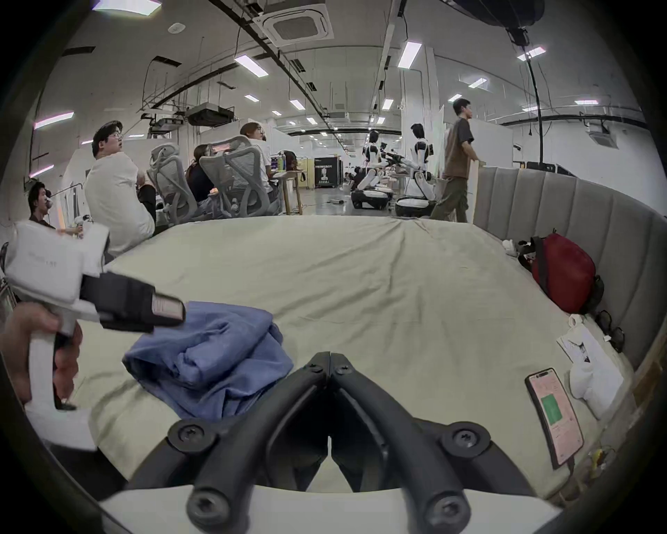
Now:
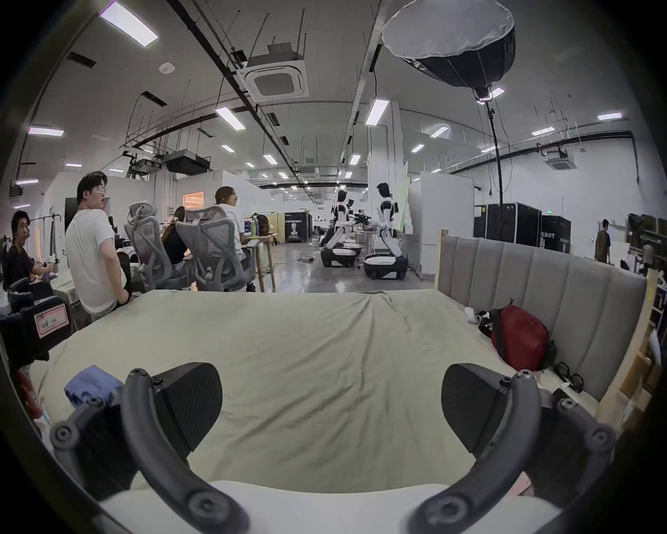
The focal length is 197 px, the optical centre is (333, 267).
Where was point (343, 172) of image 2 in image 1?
[375, 118]
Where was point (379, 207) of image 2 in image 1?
[413, 147]
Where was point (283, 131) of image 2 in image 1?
[309, 77]
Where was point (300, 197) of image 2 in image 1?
[330, 145]
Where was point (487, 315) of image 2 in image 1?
[528, 243]
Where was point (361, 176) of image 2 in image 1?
[394, 123]
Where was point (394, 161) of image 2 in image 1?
[430, 108]
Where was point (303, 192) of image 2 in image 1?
[334, 139]
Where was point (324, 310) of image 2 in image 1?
[351, 227]
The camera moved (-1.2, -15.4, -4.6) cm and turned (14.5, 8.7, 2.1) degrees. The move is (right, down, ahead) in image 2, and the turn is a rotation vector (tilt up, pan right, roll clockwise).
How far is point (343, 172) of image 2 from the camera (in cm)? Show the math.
Match in image 1: (375, 118)
Lens distortion: too large to triangulate
Estimated depth ≈ 719.5 cm
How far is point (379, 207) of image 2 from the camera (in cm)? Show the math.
Match in image 1: (413, 147)
Lens distortion: too large to triangulate
Estimated depth ≈ 293.4 cm
